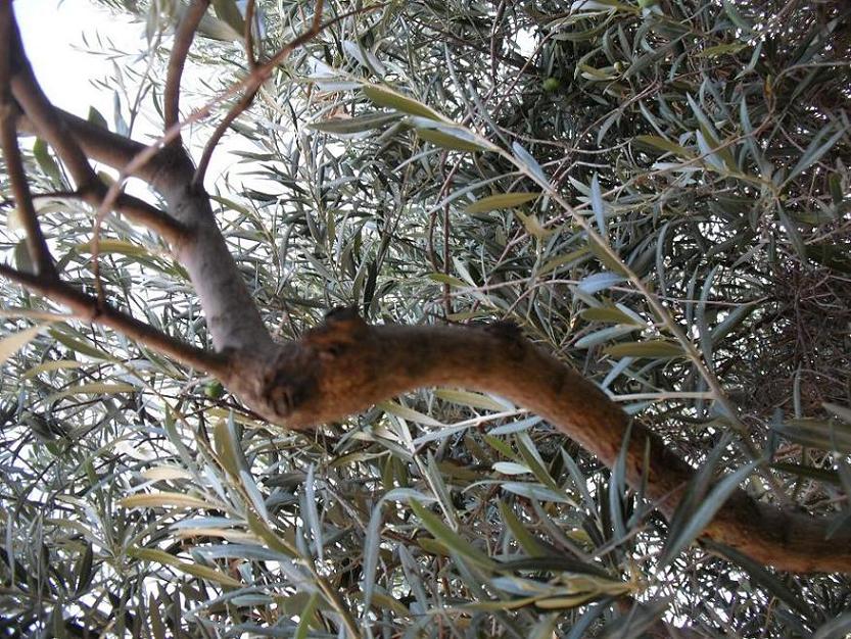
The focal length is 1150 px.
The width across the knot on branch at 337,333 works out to 21mm.
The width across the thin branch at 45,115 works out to 13mm.
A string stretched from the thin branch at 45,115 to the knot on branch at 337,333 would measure 190mm.
